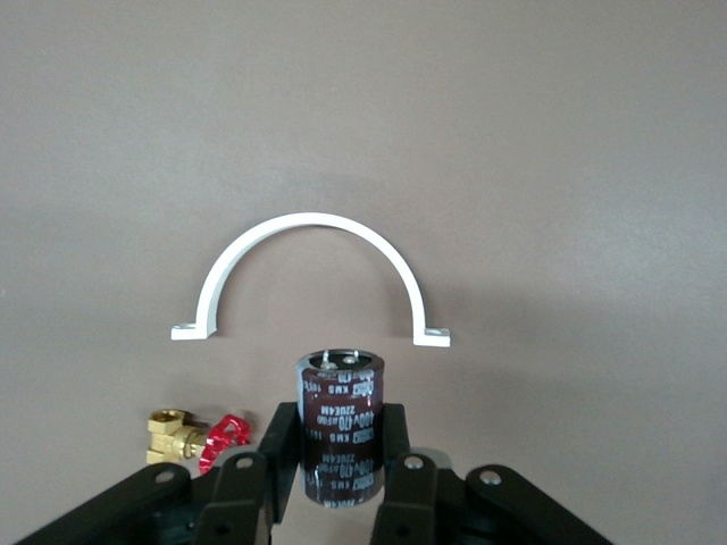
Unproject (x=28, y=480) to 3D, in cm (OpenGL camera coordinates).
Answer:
(-26.8, -16.2, -34.7)

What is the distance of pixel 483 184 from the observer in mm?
324

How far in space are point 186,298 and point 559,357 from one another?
28.7 cm

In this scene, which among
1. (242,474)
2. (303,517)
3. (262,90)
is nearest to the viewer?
(242,474)

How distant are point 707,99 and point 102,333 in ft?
1.585

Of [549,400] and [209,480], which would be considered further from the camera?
[549,400]

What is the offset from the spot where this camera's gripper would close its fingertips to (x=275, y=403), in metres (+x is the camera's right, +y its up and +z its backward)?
(-0.061, -0.035, -0.176)

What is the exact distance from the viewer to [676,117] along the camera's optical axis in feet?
1.046

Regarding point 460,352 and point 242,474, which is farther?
point 460,352

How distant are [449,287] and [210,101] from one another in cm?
22.4

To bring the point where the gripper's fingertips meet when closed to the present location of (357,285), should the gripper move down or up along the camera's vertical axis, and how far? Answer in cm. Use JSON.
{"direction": "up", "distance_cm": 5.6}

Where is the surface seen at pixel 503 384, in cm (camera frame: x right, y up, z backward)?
(10.5, -8.2, -33.6)

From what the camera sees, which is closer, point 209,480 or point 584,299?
point 209,480

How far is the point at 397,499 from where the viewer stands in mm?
101

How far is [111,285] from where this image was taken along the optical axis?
33.4 cm

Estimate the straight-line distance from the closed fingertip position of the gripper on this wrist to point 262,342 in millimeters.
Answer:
186

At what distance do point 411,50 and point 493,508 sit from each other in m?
0.307

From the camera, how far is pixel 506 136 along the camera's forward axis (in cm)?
32.1

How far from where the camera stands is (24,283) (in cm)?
33.4

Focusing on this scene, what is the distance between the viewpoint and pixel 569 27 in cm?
31.4

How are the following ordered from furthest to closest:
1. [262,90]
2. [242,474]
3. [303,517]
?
[303,517] > [262,90] > [242,474]

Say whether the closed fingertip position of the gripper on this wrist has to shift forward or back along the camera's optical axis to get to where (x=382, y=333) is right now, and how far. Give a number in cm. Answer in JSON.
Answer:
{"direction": "forward", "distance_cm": 17.0}

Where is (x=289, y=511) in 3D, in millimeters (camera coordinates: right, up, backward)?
(-62, -186, -348)

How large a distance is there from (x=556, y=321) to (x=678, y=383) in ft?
0.353

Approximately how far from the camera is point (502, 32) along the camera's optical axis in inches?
12.40

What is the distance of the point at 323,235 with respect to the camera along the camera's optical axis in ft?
1.079

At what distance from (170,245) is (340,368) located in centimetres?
23.7
